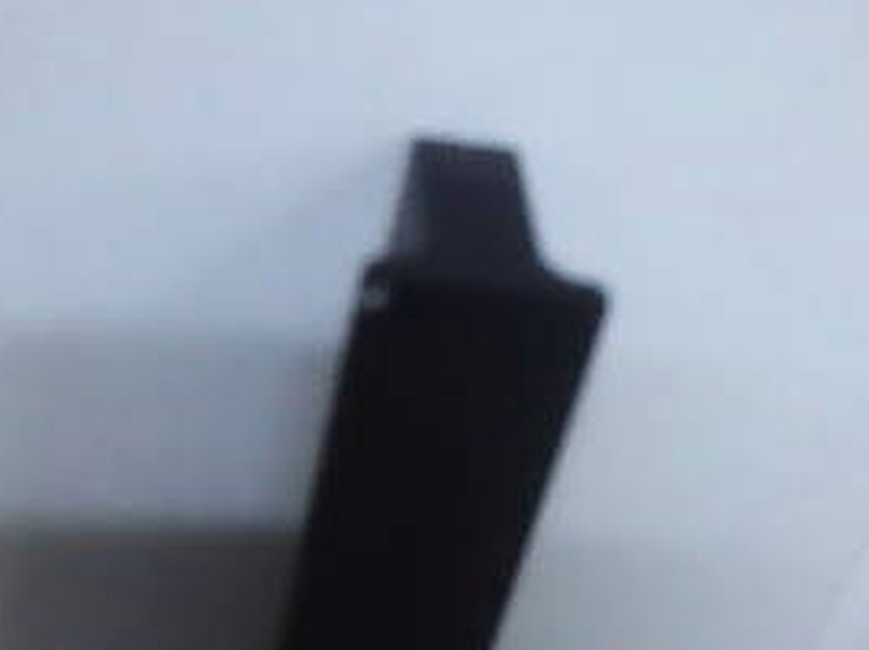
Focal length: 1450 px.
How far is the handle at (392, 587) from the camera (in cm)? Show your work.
True span ≈ 1.3 cm
Opposite edges: (297, 556), (499, 623)
Span in pixels = √((499 - 297)² + (623 - 556)²) = 213 px
Depth = focal length × true span / span in pixels = 1450 × 1.3 / 213 = 8.8 cm
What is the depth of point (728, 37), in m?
0.087
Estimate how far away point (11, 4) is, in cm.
8.5
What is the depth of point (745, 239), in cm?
9.5
